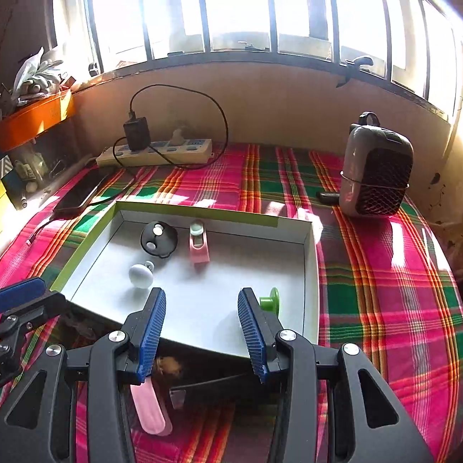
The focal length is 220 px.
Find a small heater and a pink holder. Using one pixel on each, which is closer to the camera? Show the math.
Small heater: pixel (378, 161), depth ≈ 18.9 cm
Pink holder: pixel (198, 237), depth ≈ 23.3 cm
Depths: 18.9 < 23.3
Answer: small heater
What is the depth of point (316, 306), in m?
0.151
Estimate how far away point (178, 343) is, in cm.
13.9
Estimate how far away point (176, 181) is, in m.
0.359
